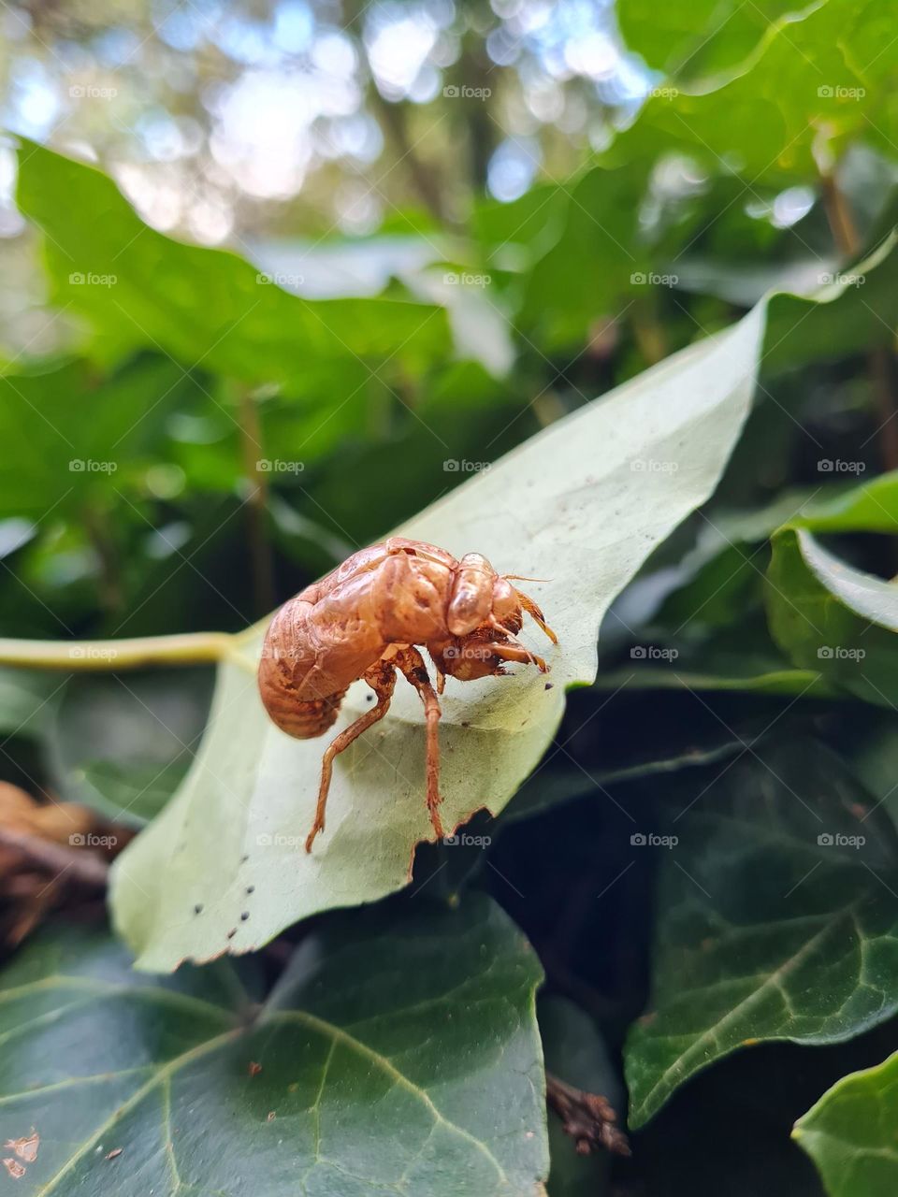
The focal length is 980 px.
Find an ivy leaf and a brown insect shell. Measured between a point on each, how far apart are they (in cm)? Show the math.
Ivy leaf: pixel (486, 722), depth ≈ 7.5 cm
Brown insect shell: pixel (350, 628), depth ≈ 8.3 cm
Difference in the image plane ≈ 1.3 cm
Depth difference = 8.3 − 7.5 = 0.8 cm
Straight-line distance = √(difference in the image plane² + depth difference²) = √(1.3² + 0.8²) = 1.5 cm
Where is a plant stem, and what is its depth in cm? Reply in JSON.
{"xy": [256, 504], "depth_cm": 11.8}
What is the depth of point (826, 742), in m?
0.077
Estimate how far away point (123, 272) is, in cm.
11.6
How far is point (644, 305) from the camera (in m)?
0.125
